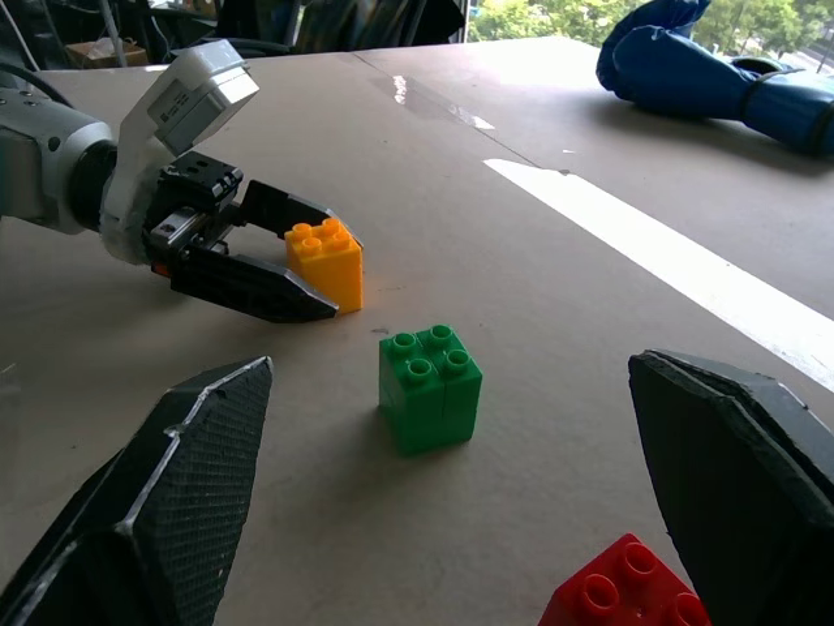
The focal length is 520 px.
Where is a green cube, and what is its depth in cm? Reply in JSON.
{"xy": [431, 384], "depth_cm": 18.6}
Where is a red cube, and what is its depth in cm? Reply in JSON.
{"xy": [623, 592], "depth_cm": 12.5}
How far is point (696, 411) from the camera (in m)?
0.077
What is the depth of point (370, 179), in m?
0.401
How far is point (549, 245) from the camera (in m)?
0.332
